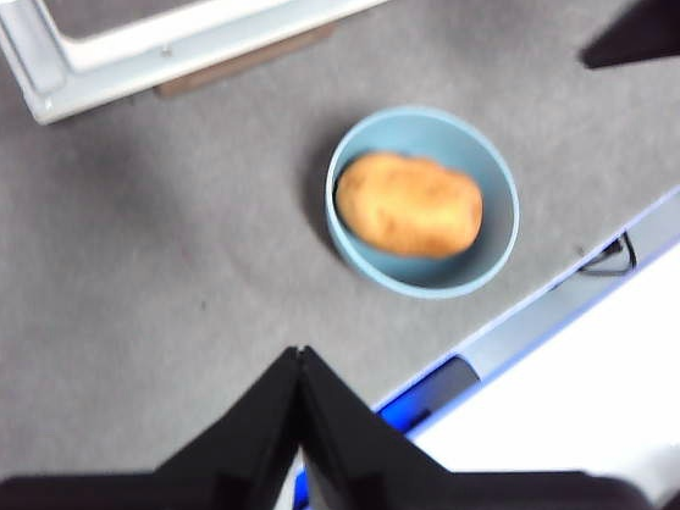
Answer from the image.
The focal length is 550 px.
Relative to the gripper, how far over to the left or right is the bowl @ [418, 275]? Measure in millimetres. Number only. Use signs: + is left. -> -76
would 120 mm of forward travel leave the gripper short of the bowl @ [418, 275] -> yes
